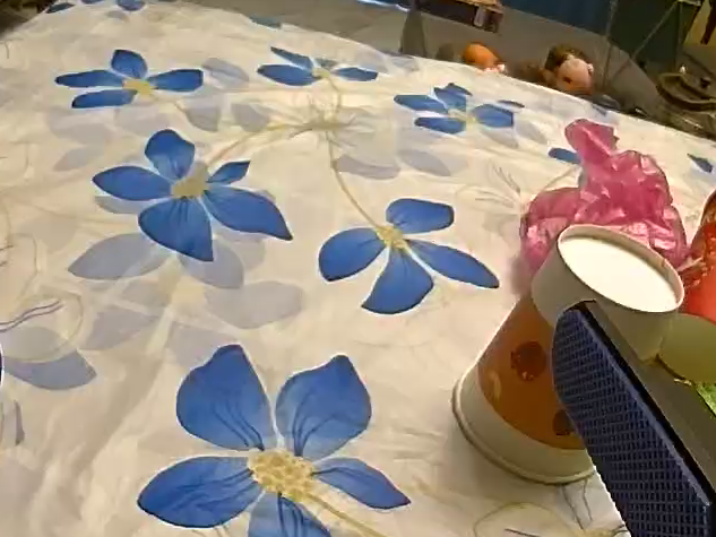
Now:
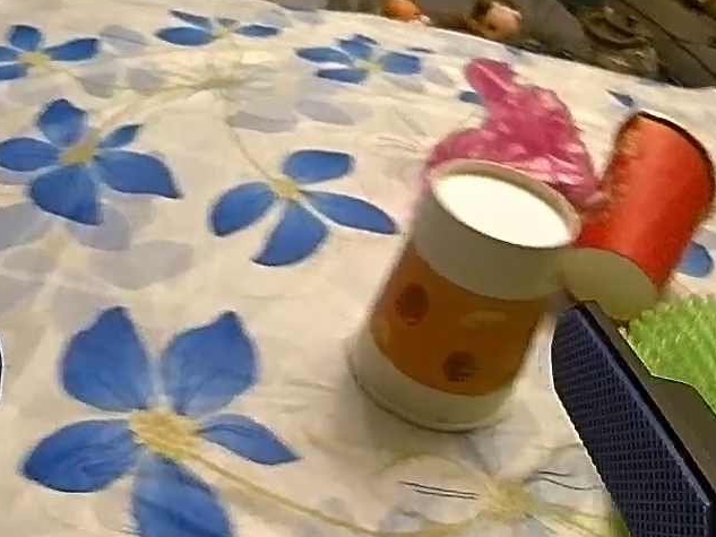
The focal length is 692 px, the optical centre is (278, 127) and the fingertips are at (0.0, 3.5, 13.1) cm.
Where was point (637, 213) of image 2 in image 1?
out of view
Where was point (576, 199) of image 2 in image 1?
[675, 266]
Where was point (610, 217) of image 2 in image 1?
[701, 284]
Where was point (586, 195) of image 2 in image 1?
[680, 261]
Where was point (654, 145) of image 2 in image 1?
out of view
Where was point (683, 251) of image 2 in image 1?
out of view
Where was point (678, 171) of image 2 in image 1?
out of view
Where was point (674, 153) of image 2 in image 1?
out of view
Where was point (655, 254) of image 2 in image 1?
out of view
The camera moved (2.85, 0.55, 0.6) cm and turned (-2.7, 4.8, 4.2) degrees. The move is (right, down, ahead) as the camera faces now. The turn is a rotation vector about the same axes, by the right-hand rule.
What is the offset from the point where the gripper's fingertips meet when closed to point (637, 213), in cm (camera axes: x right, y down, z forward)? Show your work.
Match in image 1: out of view, so can't triangulate
Estimated depth ≈ 27.3 cm
Right of the camera ≈ 15.8 cm
Down from the camera ≈ 3.8 cm
From the fingertips = (right, down, depth) - fingertips = (15.8, 3.8, 27.3) - (0.0, 3.5, 13.1) = (15.8, 0.3, 14.2) cm
Between the fingers? no
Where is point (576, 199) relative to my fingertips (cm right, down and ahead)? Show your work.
Match in image 1: (675, 266)
Lens distortion: too large to triangulate
Estimated depth ≈ 30.9 cm
Right of the camera ≈ 14.3 cm
Down from the camera ≈ 3.5 cm
From the fingertips = (right, down, depth) - fingertips = (14.3, 3.5, 30.9) - (0.0, 3.5, 13.1) = (14.3, 0.0, 17.8) cm
Between the fingers? no
